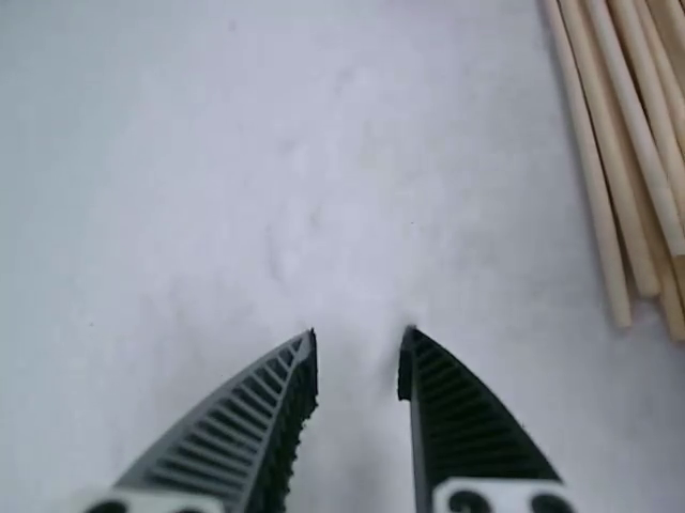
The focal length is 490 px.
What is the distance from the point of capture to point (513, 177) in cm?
15.8

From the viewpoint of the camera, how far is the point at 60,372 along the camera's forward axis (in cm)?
19.0

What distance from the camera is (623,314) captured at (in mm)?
132

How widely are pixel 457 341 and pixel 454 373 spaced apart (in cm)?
3.9

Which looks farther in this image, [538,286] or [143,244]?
[143,244]

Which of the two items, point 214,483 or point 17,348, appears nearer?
point 214,483

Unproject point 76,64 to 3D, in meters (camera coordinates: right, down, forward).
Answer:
(-0.127, -0.093, 0.243)

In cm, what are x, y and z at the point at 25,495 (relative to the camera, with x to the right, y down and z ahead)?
(-11.4, 9.1, 18.0)

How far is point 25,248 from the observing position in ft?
0.711

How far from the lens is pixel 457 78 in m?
0.175

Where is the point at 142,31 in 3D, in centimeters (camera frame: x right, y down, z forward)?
(-9.0, -10.5, 23.4)

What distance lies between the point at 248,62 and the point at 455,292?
0.132m

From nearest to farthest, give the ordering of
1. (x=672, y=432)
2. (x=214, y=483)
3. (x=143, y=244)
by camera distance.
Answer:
(x=214, y=483) < (x=672, y=432) < (x=143, y=244)

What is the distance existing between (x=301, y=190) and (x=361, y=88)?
0.046 m

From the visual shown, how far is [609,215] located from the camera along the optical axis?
0.462ft

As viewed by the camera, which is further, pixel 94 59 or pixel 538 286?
pixel 94 59

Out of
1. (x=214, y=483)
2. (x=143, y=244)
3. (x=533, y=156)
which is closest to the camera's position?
(x=214, y=483)

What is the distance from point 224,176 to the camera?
193mm

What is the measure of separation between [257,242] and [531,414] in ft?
0.346

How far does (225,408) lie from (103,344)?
4.43 inches

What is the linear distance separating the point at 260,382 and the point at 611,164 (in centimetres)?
11.9

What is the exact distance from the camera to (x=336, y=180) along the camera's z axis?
178 millimetres

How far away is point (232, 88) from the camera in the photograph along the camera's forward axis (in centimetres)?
20.6
